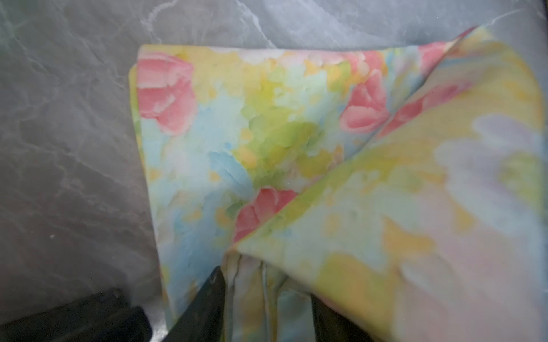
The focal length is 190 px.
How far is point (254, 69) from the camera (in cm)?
9.4
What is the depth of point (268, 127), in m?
0.096
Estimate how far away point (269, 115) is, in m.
0.096
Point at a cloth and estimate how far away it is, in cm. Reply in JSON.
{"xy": [280, 205], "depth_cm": 10.0}
